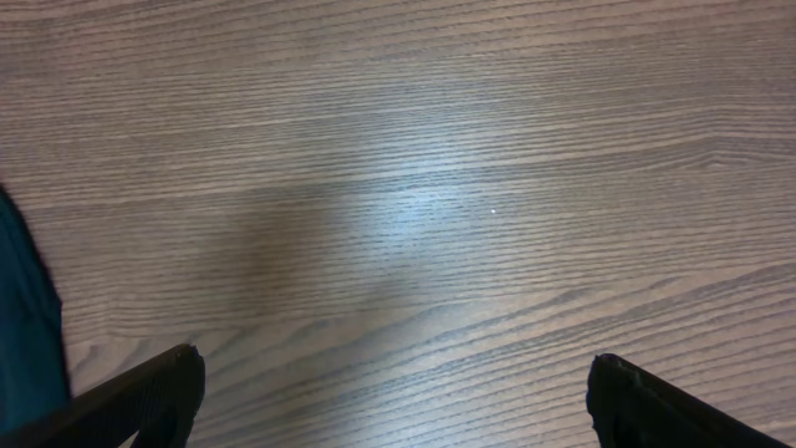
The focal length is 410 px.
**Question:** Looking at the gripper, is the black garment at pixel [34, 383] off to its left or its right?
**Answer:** Left, that's it.

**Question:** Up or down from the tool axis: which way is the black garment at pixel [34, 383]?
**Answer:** Move the gripper down.

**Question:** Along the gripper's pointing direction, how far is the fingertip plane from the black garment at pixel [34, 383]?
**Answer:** That'd be 10.9 centimeters.

